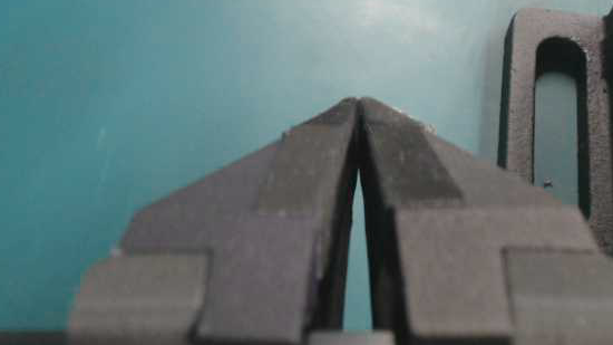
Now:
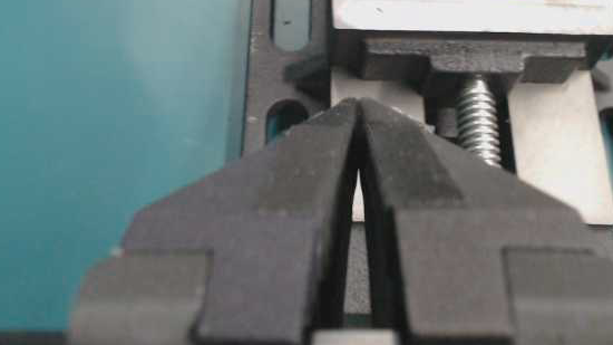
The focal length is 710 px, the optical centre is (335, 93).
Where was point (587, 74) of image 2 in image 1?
out of view
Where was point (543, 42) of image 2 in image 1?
out of view
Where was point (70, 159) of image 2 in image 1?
out of view
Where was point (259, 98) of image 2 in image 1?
hidden
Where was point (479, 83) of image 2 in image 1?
out of view
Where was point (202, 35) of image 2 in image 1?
hidden
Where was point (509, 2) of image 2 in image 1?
out of view
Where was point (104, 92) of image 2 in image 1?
hidden
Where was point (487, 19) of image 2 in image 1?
out of view
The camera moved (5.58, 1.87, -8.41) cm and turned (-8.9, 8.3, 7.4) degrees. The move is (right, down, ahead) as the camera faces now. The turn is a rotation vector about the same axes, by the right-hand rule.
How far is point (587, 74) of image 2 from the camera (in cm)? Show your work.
Match in image 1: out of view, so can't triangulate
Depth by eye ≈ 27.6 cm
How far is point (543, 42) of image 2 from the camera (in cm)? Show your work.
Match in image 1: out of view, so can't triangulate
Depth by eye ≈ 25.6 cm
